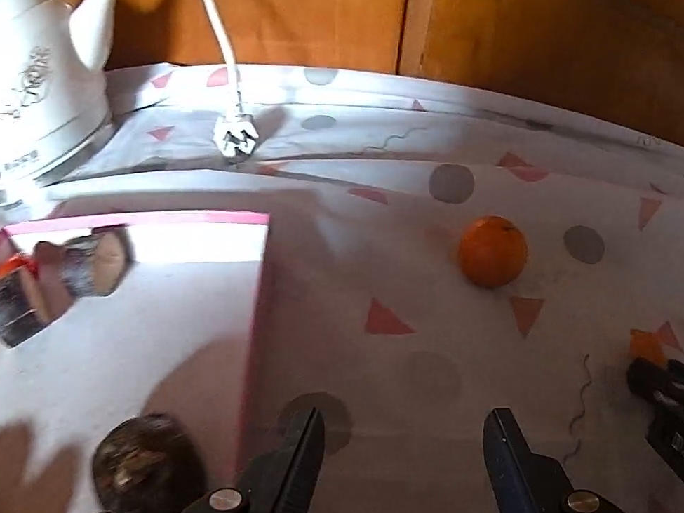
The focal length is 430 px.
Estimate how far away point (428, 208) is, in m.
0.265
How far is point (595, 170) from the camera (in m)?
0.333
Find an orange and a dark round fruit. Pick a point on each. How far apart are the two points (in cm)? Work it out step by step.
Orange: at (492, 251), depth ≈ 22.0 cm
Dark round fruit: at (146, 464), depth ≈ 11.5 cm
Gap across the image ≈ 15.2 cm
Depth gap = 22.0 - 11.5 = 10.5 cm
Distance = sqrt(gap across the image^2 + depth gap^2) = sqrt(15.2^2 + 10.5^2) = 18.5 cm
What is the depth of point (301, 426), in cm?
10.5
